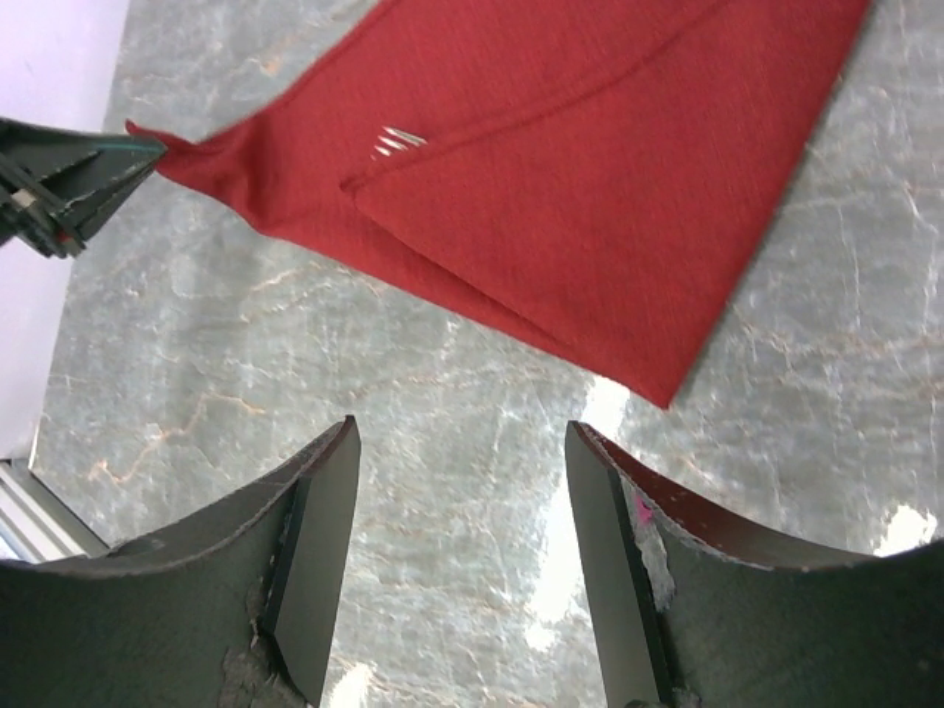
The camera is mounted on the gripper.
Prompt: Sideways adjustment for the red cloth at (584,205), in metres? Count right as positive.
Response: 0.062

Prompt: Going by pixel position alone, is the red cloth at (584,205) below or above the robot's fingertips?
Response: Above

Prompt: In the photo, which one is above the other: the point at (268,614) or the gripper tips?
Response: The gripper tips

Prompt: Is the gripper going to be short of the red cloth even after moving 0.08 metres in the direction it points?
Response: Yes

